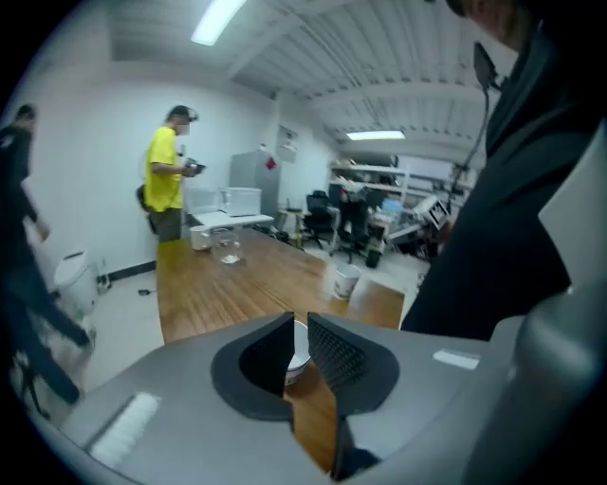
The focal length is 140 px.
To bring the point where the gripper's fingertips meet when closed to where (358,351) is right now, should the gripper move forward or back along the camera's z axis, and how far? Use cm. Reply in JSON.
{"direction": "back", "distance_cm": 4.9}

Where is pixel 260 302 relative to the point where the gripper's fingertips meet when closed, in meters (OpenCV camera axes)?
(-0.122, 0.110, 0.241)

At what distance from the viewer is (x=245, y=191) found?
1.176 meters

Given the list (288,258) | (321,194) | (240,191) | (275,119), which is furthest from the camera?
(321,194)

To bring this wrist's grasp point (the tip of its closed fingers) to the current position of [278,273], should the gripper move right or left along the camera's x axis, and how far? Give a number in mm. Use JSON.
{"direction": "left", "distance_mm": 97}

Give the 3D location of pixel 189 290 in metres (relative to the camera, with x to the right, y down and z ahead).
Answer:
(-0.336, 0.146, 0.341)

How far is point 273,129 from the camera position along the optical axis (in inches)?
78.32

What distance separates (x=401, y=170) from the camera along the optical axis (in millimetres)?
2546

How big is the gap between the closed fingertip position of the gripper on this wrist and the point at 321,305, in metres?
0.284

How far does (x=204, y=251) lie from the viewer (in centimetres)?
57.8

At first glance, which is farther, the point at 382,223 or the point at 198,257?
the point at 382,223

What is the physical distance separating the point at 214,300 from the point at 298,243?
7.479 feet

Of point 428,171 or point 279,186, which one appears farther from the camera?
point 428,171

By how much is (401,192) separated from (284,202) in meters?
2.568

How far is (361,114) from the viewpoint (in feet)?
7.533

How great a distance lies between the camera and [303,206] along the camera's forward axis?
314.9 centimetres

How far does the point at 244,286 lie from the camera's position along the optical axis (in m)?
0.404

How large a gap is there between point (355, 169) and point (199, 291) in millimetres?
3842

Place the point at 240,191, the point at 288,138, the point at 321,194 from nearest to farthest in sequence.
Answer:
the point at 240,191 < the point at 288,138 < the point at 321,194

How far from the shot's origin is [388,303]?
376 millimetres

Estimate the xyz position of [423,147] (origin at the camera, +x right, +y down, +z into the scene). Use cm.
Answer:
(285.0, -223.1, 240.9)

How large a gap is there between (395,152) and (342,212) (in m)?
2.513

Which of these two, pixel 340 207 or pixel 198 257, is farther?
pixel 340 207

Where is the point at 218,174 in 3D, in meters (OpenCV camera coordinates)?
(-1.190, -0.933, 1.727)

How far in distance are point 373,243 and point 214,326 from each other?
2.963 metres

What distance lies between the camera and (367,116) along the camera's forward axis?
7.693ft

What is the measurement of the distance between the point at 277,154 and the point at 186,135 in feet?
4.599
